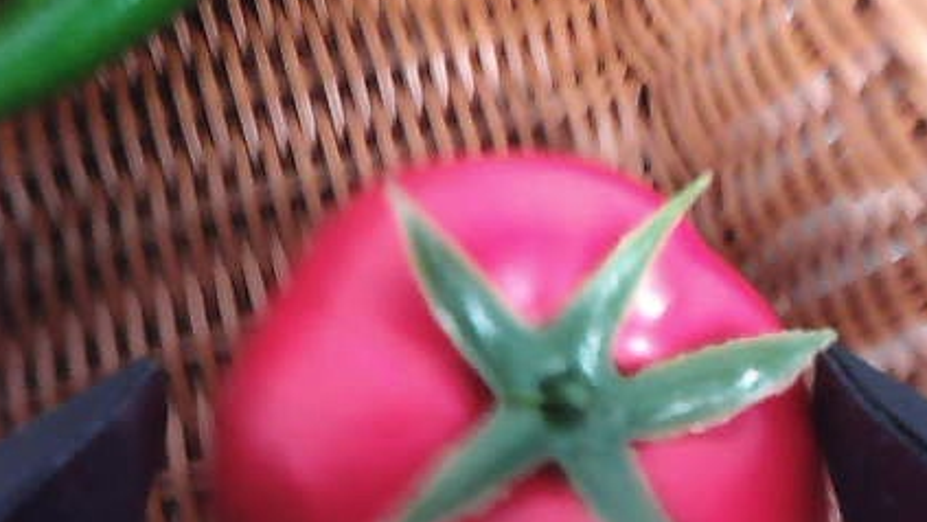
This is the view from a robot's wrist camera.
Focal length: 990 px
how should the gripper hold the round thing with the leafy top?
gently, around its sides

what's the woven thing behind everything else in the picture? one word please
basket

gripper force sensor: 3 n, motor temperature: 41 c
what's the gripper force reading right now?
it's 3 n

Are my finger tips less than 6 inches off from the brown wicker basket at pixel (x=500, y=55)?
yep

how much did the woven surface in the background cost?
i can't tell its price from a photo.

